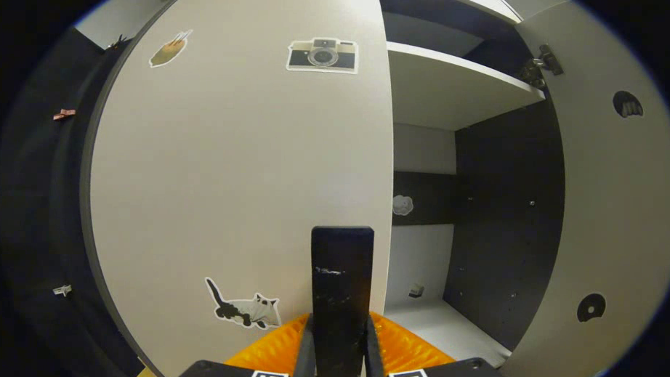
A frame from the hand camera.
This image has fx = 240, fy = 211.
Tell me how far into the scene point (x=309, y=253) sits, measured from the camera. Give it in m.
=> 0.139
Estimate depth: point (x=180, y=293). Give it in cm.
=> 13.1
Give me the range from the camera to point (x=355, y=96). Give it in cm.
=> 14.4
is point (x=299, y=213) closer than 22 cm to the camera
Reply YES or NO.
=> YES
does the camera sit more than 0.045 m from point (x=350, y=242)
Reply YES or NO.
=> YES
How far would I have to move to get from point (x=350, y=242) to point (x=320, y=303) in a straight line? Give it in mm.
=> 40
